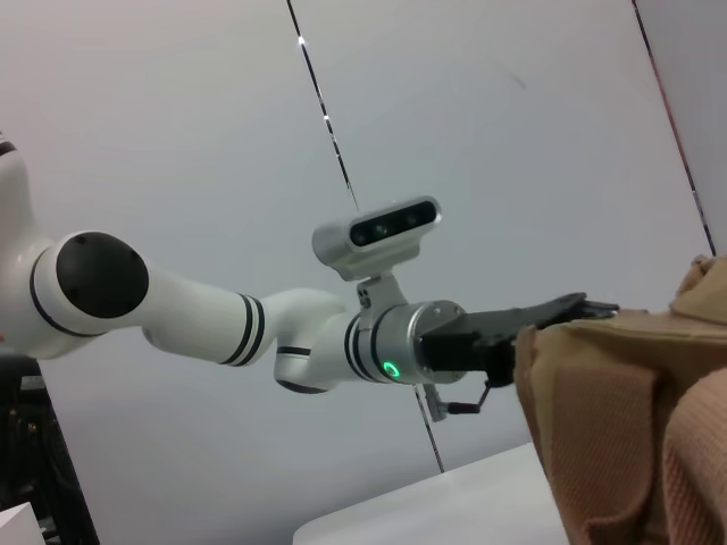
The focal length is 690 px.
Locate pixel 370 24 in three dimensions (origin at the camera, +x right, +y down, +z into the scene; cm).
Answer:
(0.0, -29.7, 82.0)

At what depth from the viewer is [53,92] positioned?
77.7cm

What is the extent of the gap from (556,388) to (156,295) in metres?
0.301

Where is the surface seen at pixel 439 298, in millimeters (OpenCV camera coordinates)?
(82, 29, 830)

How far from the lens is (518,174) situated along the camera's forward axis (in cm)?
84.1

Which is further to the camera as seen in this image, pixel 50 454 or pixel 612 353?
pixel 50 454

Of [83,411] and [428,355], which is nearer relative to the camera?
[428,355]

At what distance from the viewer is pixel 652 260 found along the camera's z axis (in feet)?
2.823

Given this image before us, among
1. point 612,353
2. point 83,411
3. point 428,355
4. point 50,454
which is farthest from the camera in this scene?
point 50,454

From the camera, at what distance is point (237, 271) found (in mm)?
802

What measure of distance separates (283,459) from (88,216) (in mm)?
356

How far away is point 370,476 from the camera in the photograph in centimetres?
81.8

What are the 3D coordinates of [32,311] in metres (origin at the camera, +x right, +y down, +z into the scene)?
(-0.220, 0.024, 0.450)

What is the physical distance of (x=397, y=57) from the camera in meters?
0.824

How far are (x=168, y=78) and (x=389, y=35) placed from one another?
262 millimetres

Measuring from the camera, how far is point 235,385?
801mm

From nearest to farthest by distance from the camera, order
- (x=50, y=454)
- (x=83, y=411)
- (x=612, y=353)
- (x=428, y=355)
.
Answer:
1. (x=612, y=353)
2. (x=428, y=355)
3. (x=83, y=411)
4. (x=50, y=454)

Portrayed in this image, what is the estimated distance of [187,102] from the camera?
2.610 feet

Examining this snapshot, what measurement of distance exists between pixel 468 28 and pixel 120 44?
405 millimetres

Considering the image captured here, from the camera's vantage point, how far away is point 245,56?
0.803 m

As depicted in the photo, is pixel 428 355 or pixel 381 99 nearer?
pixel 428 355

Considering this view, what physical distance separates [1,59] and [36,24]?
55 mm

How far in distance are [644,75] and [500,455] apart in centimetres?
49.8
